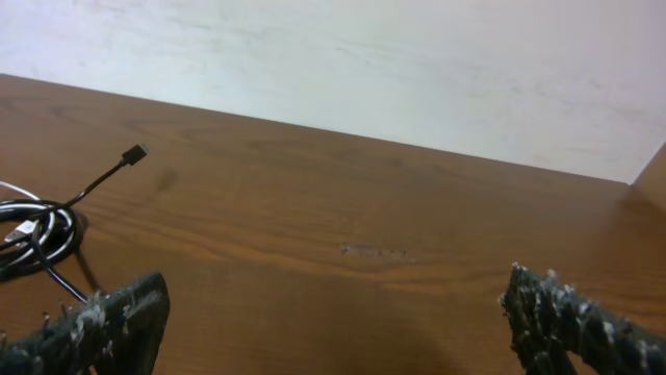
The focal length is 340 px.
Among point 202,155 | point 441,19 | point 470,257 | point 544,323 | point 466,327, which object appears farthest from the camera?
point 441,19

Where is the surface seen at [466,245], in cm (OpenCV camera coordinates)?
(15.6, 6.8, 38.5)

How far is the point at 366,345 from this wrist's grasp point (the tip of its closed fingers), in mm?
192

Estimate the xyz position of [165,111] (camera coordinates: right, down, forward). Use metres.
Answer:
(-0.273, -0.123, 0.560)

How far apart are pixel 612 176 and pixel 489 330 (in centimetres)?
49.4

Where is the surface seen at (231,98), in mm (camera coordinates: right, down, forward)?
(-168, -149, 576)

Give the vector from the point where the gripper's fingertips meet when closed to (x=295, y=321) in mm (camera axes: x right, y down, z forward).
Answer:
(-28, 74, 176)

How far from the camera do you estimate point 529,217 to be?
45.4 centimetres

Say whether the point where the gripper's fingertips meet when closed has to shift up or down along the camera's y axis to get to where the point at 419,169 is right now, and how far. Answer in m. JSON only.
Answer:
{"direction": "up", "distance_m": 0.061}

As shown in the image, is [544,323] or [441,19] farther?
[441,19]

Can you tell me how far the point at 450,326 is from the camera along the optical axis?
289 millimetres

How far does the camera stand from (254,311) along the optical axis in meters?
0.273

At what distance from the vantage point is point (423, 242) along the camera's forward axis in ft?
1.243

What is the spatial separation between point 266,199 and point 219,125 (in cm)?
21.2

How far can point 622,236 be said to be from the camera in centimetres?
45.2

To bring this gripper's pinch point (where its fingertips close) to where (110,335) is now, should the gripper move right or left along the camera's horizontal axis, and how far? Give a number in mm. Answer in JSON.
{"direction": "left", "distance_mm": 49}

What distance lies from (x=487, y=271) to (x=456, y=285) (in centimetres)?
4.9

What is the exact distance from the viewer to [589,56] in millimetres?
503

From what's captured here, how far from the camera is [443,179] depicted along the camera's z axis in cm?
51.0

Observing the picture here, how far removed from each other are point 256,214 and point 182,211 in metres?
0.078

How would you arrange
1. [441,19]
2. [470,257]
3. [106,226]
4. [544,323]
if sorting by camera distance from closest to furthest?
[544,323] < [106,226] < [470,257] < [441,19]

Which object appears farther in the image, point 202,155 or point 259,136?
point 259,136

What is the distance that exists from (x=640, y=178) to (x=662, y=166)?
0.036 meters

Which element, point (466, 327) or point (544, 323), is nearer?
point (544, 323)

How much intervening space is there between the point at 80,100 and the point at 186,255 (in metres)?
0.418

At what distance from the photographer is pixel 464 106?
1.809ft

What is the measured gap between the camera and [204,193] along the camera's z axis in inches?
15.45
